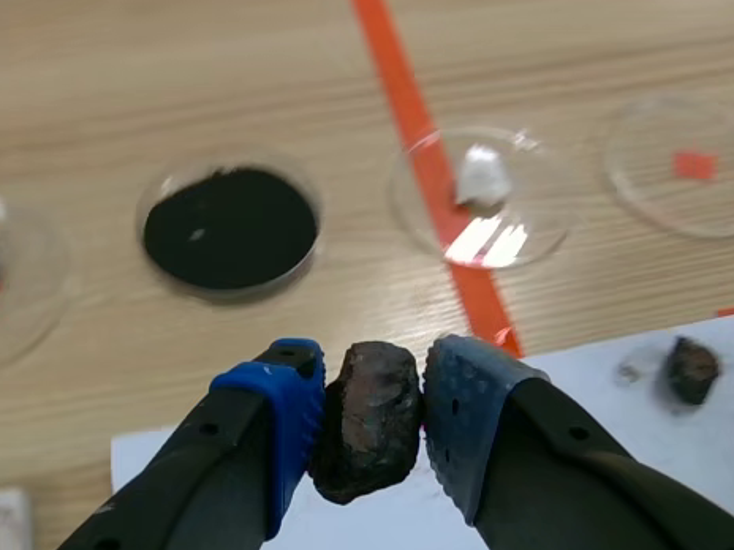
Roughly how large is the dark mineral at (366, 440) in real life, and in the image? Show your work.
Actual span ≈ 3.6 cm
Endpoints: (354, 497), (389, 343)
Apparent span = √((389 - 354)² + (497 - 343)²) = 158 px
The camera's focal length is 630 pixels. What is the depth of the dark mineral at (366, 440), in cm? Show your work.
Depth = focal length · actual span / apparent span = 630 · 3.6 / 158 = 14.4 cm
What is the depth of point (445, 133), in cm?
33.0
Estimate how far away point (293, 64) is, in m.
0.352
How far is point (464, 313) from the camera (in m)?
0.283
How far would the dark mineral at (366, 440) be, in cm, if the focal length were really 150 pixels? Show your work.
Depth = focal length · actual span / apparent span = 150 · 3.6 / 158 = 3.4 cm
